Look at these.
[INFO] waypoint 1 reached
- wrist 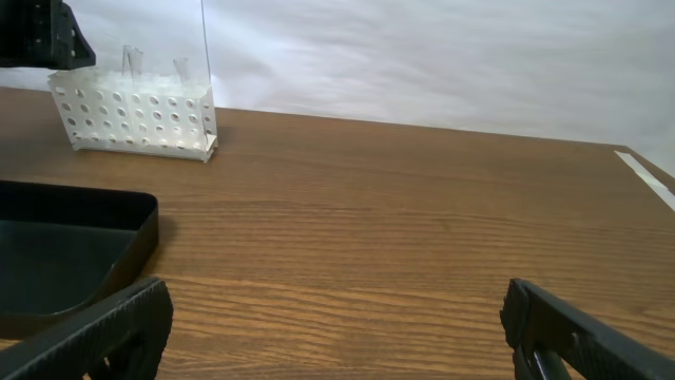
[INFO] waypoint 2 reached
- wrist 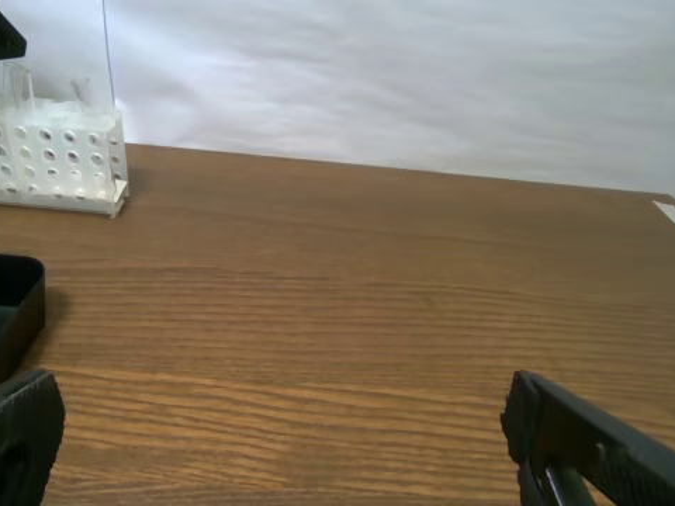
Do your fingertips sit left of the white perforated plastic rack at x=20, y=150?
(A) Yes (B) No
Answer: B
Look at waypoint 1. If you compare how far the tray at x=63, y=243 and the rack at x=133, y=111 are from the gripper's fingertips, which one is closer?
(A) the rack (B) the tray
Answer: B
